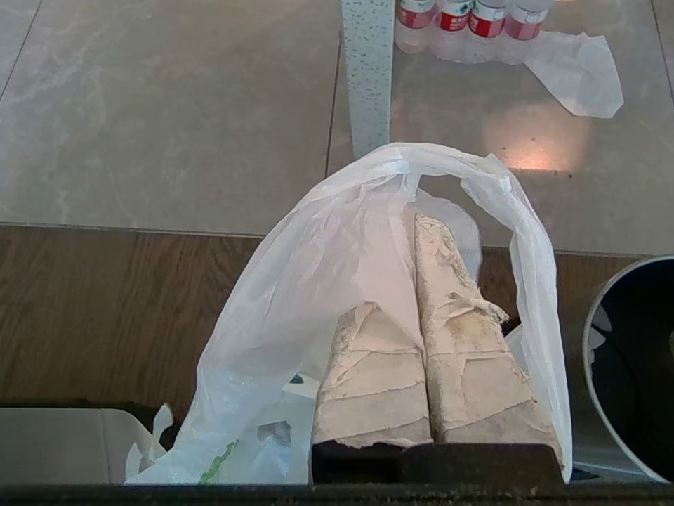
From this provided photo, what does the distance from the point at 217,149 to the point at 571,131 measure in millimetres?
617

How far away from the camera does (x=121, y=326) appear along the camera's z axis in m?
0.694

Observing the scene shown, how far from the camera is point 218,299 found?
69.9 cm

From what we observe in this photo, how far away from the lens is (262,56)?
859 mm

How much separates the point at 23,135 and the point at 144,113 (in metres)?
0.212

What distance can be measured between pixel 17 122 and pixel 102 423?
0.684m

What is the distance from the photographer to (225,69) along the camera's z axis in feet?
2.804

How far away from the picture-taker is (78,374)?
0.674 meters

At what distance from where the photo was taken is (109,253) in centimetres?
73.7

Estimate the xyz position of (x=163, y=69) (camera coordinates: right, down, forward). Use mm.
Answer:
(-323, -342, 864)

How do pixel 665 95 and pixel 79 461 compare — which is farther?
pixel 665 95

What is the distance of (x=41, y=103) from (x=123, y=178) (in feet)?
0.788

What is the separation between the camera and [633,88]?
31.36 inches

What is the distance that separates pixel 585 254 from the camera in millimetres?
686

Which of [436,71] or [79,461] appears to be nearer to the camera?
[79,461]

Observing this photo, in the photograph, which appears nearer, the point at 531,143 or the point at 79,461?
the point at 79,461

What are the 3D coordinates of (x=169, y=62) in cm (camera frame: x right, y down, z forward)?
(-31.3, -35.7, 86.9)

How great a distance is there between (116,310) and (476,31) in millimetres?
747

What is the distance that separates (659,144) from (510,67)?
11.60 inches

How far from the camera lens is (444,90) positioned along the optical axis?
2.663 ft

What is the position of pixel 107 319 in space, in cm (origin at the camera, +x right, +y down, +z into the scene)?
(-34.3, 10.0, 70.0)
